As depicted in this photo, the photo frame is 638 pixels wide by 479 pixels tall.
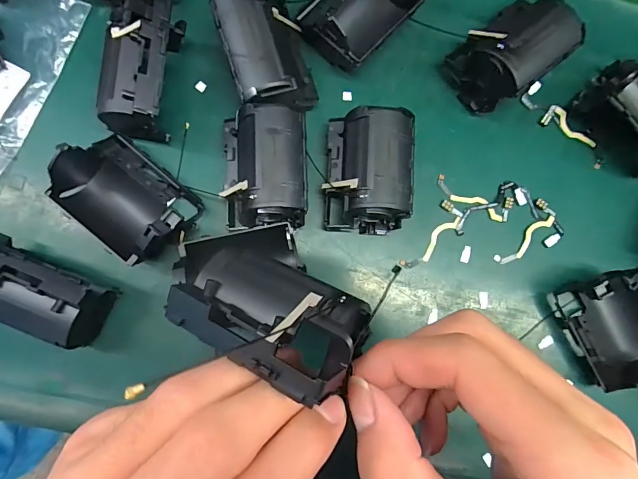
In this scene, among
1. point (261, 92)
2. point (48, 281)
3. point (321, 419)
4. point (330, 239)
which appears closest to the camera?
point (321, 419)

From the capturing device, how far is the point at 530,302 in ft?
0.88

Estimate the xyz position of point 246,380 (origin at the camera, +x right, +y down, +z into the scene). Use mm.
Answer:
(-24, 46, 128)

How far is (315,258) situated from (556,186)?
0.575 ft

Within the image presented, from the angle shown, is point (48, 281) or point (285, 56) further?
point (285, 56)

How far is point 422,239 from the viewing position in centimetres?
26.2

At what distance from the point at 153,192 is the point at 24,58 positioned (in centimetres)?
12.1

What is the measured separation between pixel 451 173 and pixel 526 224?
0.06m

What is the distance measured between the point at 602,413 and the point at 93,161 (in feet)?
0.89

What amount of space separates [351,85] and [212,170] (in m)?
0.11

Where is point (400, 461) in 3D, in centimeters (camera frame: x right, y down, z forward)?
(2.5, 6.9, 12.0)

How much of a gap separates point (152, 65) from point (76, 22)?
0.09m

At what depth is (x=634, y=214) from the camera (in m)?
0.28

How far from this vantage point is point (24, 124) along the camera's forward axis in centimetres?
24.6

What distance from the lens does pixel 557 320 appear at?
26.5 cm

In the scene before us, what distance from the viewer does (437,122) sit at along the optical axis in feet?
0.89

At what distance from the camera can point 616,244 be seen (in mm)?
276

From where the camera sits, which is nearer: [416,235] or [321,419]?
[321,419]

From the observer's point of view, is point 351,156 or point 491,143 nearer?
point 351,156

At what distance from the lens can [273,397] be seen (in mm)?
122

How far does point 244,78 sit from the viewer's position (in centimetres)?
22.6

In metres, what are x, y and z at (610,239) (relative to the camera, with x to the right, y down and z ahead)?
(0.204, 0.000, 0.276)

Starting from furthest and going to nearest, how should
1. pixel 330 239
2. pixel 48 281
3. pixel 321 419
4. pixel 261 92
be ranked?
1. pixel 330 239
2. pixel 261 92
3. pixel 48 281
4. pixel 321 419
